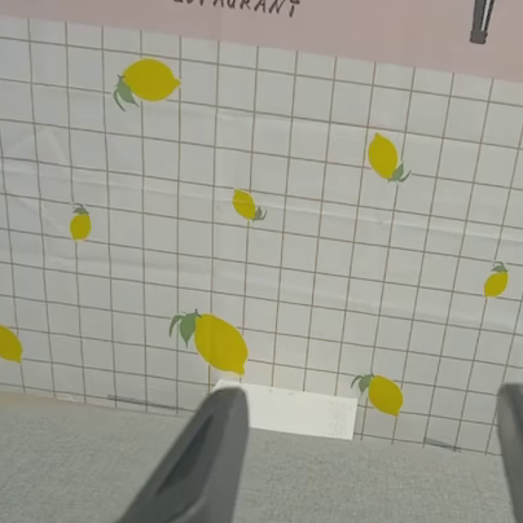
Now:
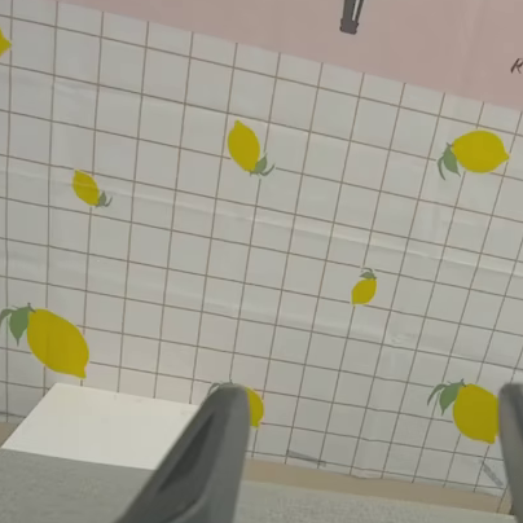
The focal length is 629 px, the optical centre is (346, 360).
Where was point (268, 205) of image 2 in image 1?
[405, 208]
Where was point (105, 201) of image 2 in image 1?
[261, 215]
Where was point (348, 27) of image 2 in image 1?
[478, 38]
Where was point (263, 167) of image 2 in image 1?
[400, 174]
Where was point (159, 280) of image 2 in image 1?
[308, 283]
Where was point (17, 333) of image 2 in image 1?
[186, 336]
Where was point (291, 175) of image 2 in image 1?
[427, 179]
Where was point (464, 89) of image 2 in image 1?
out of view
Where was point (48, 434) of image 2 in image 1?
hidden
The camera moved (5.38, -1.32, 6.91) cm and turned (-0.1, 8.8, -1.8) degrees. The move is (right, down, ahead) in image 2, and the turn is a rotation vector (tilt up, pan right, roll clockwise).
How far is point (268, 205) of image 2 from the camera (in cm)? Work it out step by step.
Match in image 1: (405, 208)
Lens distortion: small
With the camera's turn undone = (405, 208) rotated by (0.1, -8.8, 1.8) degrees = (313, 208)
Parallax in x = 313 - 268 = 45 px
Pixels from centre = 313 - 346 = -33 px
Depth = (focal length × move right - pixels from centre × move ahead) / parallax = (629 × 5.38 - (-33) × 6.91) / 45 = (3384.02 - (-228.03)) / 45 = 3612.05 / 45 = 80.3 cm
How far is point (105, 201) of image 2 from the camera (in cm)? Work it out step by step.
Match in image 1: (261, 215)
Lens distortion: small
With the camera's turn undone = (261, 215) rotated by (0.1, -8.8, 1.8) degrees = (165, 205)
Parallax in x = 165 - 105 = 60 px
Pixels from centre = 165 - 346 = -181 px
Depth = (focal length × move right - pixels from centre × move ahead) / parallax = (629 × 5.38 - (-181) × 6.91) / 60 = (3384.02 - (-1250.71)) / 60 = 4634.73 / 60 = 77.2 cm
